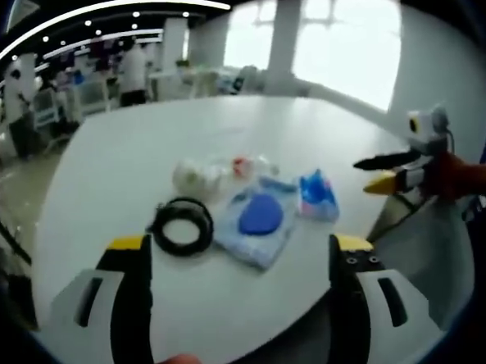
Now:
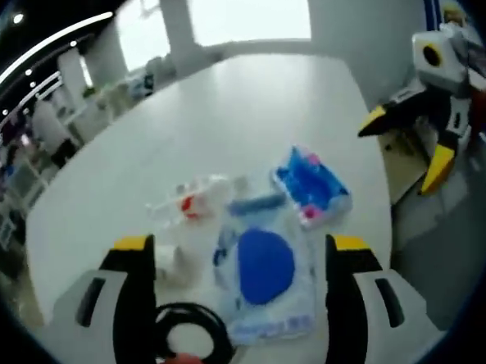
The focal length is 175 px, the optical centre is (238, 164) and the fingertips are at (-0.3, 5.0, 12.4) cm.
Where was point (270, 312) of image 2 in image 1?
[247, 239]
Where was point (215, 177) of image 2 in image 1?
[261, 158]
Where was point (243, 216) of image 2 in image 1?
[266, 187]
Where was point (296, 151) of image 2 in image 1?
[318, 172]
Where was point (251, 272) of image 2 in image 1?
[251, 213]
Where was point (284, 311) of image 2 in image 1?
[256, 243]
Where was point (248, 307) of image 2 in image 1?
[237, 230]
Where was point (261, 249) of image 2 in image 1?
[265, 206]
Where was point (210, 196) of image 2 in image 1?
[253, 167]
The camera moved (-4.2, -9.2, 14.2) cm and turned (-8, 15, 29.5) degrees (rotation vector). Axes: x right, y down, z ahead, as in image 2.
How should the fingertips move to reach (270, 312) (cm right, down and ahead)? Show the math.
Same point in image 1: (247, 239)
Lens distortion: too large to triangulate
Depth ≈ 14.6 cm
Right of the camera ≈ 3.8 cm
Down from the camera ≈ 17.3 cm
Offset = (right, down, depth) - fingertips = (3.8, 17.3, 14.6) - (-0.3, 5.0, 12.4) = (4.1, 12.3, 2.2) cm
Would the fingertips close on that exact spot? no
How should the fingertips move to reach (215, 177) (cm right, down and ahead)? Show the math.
Same point in image 1: (261, 158)
Lens distortion: small
Corrected for the turn = (261, 158) rotated by (8, -15, -29.5) degrees = (204, 135)
Parallax in y = 135 - 177 = -42 px
Pixels from centre = 135 - 164 = -29 px
Depth = (focal length · move down - pixels from centre · move ahead) / parallax = (175 · (-9.2) - (-29) · 14.2) / (-42) = (-1610 - (-411.8)) / (-42) = -1198.2 / (-42) = 28.5 cm
Right of the camera = (x - centre x) · depth / focal length = (215 - 238) · 28.5 / 175 = -3.7 cm
Down from the camera = (y - centre y) · depth / focal length = (177 - 164) · 28.5 / 175 = 2.1 cm
Offset = (right, down, depth) - fingertips = (-3.7, 2.1, 28.5) - (-0.3, 5.0, 12.4) = (-3.4, -2.9, 16.1) cm
Would the fingertips close on that exact spot? no
